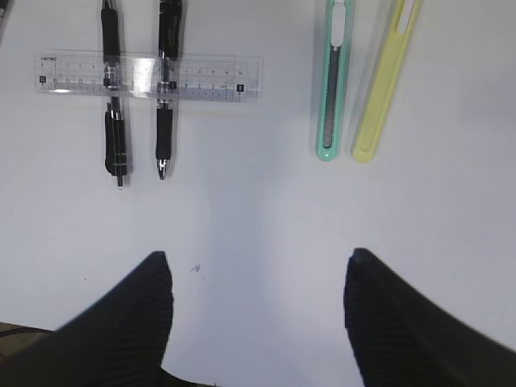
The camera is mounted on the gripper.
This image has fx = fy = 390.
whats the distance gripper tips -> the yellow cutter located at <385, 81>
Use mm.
206 mm
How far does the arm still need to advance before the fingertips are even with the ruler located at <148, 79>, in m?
0.206 m
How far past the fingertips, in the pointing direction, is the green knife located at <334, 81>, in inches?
7.3 in
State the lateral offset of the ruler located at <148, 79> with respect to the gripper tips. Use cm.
Left: 7.7 cm
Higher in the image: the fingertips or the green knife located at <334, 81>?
The green knife located at <334, 81>
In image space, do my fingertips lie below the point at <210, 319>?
No
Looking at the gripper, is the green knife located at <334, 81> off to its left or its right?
Right
